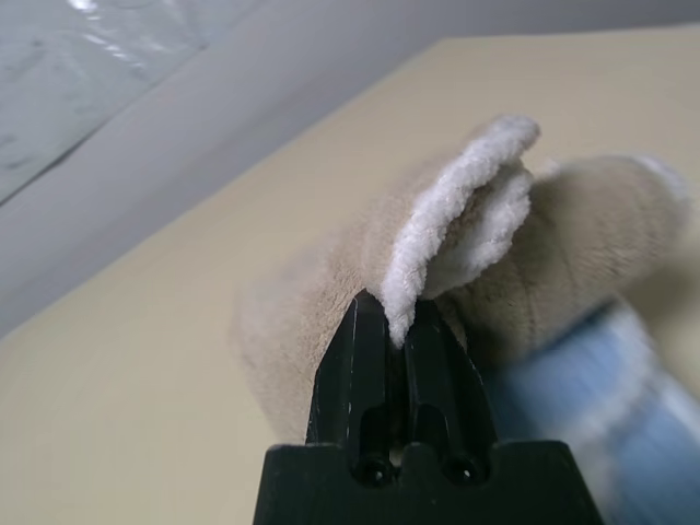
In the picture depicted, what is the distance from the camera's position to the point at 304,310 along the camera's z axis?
13.6 centimetres

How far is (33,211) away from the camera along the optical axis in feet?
2.53

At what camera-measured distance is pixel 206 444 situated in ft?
0.82

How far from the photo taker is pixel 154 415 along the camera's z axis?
1.016 ft

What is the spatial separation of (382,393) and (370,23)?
0.83 metres

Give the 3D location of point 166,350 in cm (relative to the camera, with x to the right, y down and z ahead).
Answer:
(-16.2, 7.9, 39.3)

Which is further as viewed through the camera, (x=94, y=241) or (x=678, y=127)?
(x=94, y=241)

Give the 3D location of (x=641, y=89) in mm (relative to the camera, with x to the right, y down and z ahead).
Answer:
(199, -117, 287)

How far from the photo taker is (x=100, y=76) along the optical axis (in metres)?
0.71

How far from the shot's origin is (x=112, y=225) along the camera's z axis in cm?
81.3

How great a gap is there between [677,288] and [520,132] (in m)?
0.11

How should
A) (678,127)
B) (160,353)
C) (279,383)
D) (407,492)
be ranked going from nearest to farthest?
(407,492), (279,383), (678,127), (160,353)

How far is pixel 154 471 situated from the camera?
257mm

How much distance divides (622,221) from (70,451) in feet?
1.33

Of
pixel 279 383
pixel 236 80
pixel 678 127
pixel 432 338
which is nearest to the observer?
pixel 432 338

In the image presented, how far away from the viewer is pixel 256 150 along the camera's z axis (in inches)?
32.30

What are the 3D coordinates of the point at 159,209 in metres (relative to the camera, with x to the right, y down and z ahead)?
(-0.352, -0.104, 0.820)

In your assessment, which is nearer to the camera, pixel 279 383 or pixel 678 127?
pixel 279 383

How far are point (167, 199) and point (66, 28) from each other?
30.6 centimetres

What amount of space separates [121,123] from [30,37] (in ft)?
0.56

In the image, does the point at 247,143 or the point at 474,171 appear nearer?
the point at 474,171

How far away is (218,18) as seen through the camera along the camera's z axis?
0.71 m

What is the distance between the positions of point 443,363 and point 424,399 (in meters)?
0.01
